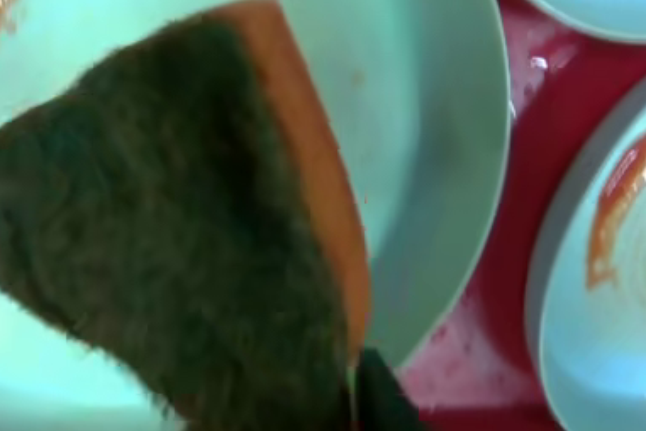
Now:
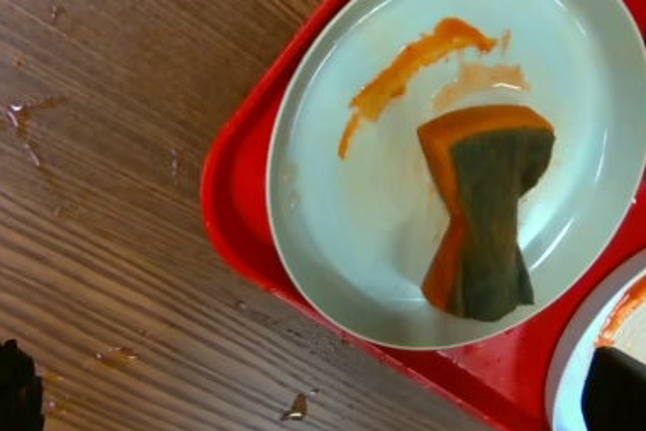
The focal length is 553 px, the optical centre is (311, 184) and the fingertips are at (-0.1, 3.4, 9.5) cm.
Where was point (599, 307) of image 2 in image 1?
[560, 239]
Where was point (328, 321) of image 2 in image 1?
out of view
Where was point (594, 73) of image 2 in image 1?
out of view
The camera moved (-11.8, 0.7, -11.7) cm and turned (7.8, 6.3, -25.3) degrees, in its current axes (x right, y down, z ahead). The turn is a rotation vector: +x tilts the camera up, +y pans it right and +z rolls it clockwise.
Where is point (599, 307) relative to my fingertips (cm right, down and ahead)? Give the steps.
Same point in image 1: (560, 239)
Lens distortion: small
Without the rotation = (560, 239) rotated by (-7.8, -6.3, 25.3) degrees = (436, 399)
Parallax in x = 436 - 599 = -163 px
Pixels from centre = 436 - 311 = 125 px
Depth = (focal length * move right - pixels from centre * move ahead) / parallax = (553 * (-11.8) - 125 * (-11.7)) / (-163) = (-6525.4 - (-1462.5)) / (-163) = -5062.9 / (-163) = 31.1 cm
Right of the camera ~ 16.4 cm
Down from the camera ~ 7.0 cm
From the fingertips = (right, down, depth) - fingertips = (16.4, 7.0, 31.1) - (-0.1, 3.4, 9.5) = (16.5, 3.6, 21.6) cm
Between the fingers? no
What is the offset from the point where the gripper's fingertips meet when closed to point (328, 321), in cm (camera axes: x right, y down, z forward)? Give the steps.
Same point in image 1: out of view, so can't triangulate
Depth by eye ~ 25.2 cm
Right of the camera = (x - centre x) * depth / focal length = (328 - 311) * 25.2 / 553 = 0.8 cm
Down from the camera = (y - centre y) * depth / focal length = (321 - 184) * 25.2 / 553 = 6.2 cm
From the fingertips = (right, down, depth) - fingertips = (0.8, 6.2, 25.2) - (-0.1, 3.4, 9.5) = (0.9, 2.8, 15.7) cm
Between the fingers? no
